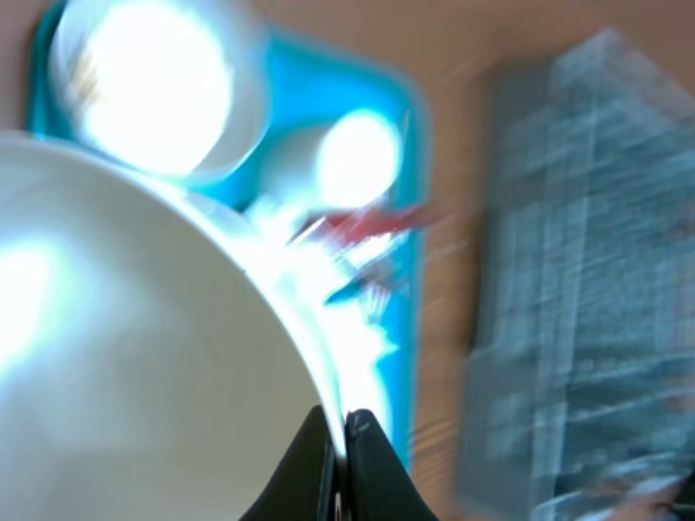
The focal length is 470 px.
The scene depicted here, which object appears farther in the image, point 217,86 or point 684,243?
point 684,243

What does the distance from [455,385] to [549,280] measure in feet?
0.480

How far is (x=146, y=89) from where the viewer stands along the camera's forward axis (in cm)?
29.1

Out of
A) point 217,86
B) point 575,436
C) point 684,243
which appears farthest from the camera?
point 684,243

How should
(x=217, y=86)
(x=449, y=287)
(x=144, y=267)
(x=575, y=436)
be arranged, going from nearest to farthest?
(x=144, y=267), (x=217, y=86), (x=449, y=287), (x=575, y=436)

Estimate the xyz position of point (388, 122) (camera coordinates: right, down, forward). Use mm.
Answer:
(37, -125, 425)

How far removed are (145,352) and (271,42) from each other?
292 mm

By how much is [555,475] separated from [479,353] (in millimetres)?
151

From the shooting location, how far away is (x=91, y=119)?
273 millimetres

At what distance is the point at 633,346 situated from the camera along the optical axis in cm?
65.9

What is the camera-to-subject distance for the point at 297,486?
62 millimetres

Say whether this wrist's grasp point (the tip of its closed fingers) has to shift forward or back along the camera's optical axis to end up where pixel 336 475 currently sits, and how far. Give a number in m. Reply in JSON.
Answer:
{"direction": "back", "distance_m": 0.022}

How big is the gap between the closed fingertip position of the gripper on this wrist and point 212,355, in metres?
0.045

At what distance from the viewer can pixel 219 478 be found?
0.129 metres

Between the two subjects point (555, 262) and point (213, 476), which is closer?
point (213, 476)

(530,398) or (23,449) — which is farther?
(530,398)

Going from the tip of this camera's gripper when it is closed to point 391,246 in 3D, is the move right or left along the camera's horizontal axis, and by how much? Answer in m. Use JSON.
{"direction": "right", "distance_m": 0.041}

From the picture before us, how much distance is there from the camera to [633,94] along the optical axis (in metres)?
0.576

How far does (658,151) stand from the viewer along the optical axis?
2.214 feet

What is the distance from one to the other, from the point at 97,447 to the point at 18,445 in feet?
0.064

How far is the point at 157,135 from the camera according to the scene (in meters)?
0.296

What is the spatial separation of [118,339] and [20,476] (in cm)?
4.4

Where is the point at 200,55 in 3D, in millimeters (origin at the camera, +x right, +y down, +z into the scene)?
(-98, -136, 310)

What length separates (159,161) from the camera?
0.297 metres

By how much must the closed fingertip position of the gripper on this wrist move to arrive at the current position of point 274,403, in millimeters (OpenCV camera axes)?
(-17, 4, 29)

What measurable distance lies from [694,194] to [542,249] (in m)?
0.484

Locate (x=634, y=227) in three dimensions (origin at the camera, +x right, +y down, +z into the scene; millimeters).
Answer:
(393, -45, 644)
